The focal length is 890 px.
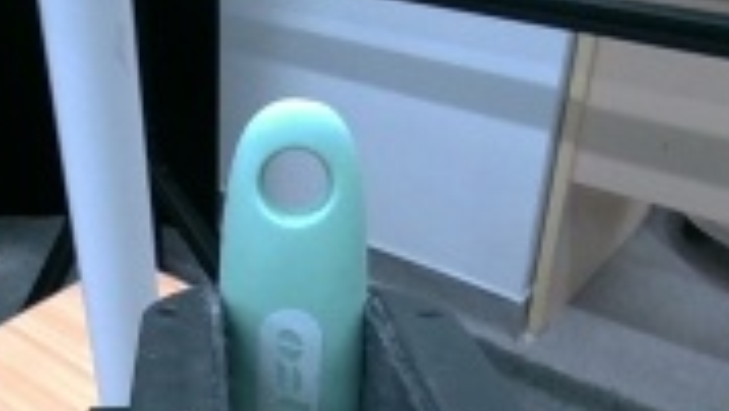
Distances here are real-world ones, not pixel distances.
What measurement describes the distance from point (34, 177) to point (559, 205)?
1.07 m

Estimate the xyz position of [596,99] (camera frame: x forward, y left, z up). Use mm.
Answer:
(1518, -359, 162)

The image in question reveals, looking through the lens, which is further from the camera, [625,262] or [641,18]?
[625,262]

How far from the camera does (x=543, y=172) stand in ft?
5.20

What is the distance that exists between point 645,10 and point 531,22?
13.5cm

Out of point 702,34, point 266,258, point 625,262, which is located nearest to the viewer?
point 266,258

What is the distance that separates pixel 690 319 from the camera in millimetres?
1801

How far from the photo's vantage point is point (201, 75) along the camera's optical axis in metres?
1.66

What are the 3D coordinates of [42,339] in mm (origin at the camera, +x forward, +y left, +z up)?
(655, 251, -104)

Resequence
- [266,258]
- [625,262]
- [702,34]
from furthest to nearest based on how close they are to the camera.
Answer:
[625,262], [702,34], [266,258]

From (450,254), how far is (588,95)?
39.7 cm

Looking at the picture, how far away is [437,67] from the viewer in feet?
5.30

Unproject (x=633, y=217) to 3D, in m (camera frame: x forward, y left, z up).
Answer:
(2.044, -0.568, -0.035)

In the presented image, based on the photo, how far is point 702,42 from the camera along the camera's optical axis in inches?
41.64

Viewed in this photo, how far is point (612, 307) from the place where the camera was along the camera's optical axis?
1.82 m

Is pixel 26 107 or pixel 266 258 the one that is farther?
pixel 26 107

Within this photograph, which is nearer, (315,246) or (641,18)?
(315,246)

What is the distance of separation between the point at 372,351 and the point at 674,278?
1.94 m

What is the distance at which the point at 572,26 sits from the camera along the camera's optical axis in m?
1.14

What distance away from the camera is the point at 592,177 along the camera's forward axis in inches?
61.90

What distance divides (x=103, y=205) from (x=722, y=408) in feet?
5.14

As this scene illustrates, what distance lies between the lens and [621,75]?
1484 millimetres

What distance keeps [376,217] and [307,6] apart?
0.43 metres
